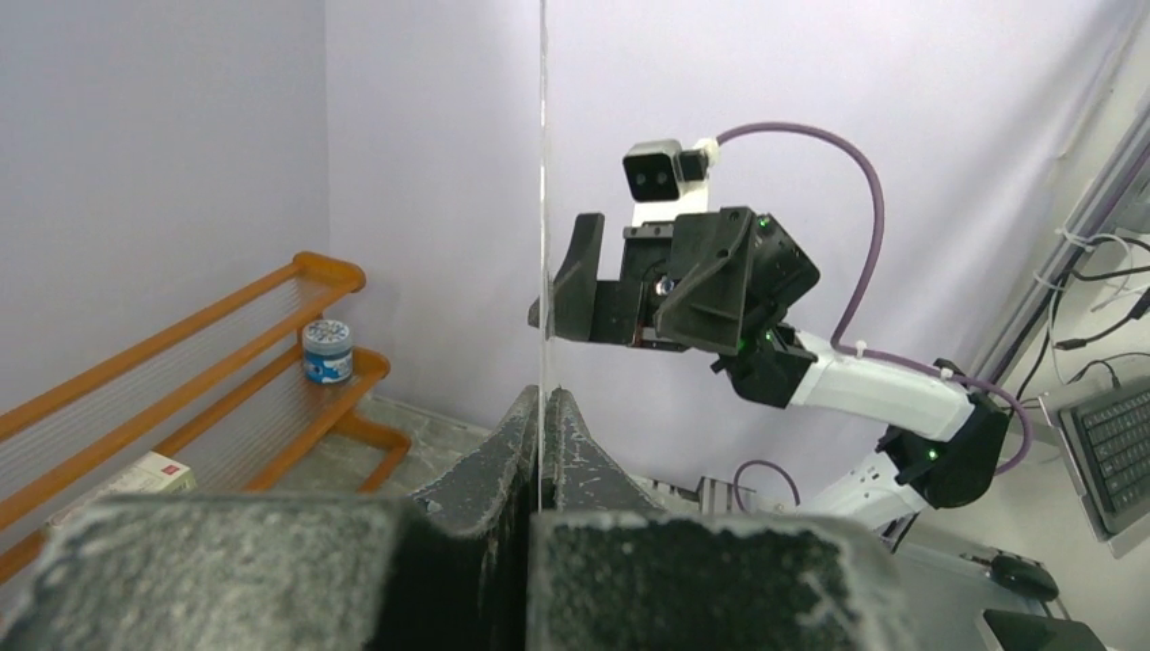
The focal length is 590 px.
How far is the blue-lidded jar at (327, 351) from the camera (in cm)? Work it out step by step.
Actual span ≈ 8.7 cm
Opposite edges: (327, 320), (327, 383)
Apparent span = 383 - 320 = 63 px
Depth = focal length × actual span / apparent span = 590 × 8.7 / 63 = 81.5 cm
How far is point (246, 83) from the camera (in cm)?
72.1
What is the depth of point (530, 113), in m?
0.81
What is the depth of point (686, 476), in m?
1.03
